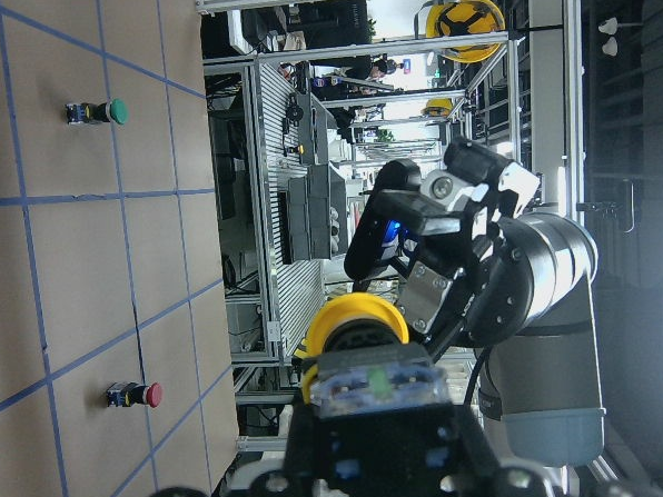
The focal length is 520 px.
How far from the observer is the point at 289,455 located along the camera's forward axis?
0.415 ft

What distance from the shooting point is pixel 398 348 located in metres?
0.153

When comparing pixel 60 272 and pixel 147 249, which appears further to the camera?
pixel 147 249

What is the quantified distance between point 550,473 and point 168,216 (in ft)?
2.978

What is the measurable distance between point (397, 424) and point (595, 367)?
1.074 ft

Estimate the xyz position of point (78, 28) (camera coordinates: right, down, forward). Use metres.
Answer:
(-0.395, -0.344, 0.812)

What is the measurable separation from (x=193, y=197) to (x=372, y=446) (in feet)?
3.846

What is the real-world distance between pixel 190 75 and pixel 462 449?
4.207 ft

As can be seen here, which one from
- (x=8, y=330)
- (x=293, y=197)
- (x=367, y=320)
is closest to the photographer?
(x=367, y=320)

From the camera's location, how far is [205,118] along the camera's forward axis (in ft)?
4.425

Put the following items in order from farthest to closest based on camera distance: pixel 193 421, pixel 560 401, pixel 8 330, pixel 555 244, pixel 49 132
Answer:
pixel 193 421 > pixel 49 132 > pixel 8 330 > pixel 560 401 > pixel 555 244

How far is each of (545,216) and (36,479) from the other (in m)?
0.692

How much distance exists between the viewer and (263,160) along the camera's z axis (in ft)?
6.418

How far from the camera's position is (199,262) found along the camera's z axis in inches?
49.34

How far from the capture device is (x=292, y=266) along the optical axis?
2.312m

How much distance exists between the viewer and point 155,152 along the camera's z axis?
1055mm

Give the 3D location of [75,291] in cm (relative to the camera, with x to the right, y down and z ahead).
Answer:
(-38.0, 6.4, 77.1)

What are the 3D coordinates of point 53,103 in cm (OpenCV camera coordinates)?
(-39.7, -20.7, 74.4)

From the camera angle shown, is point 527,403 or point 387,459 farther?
point 527,403

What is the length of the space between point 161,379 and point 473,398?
75.3cm

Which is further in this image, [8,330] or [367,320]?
[8,330]

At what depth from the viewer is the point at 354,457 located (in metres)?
0.126

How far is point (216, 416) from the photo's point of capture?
51.39 inches
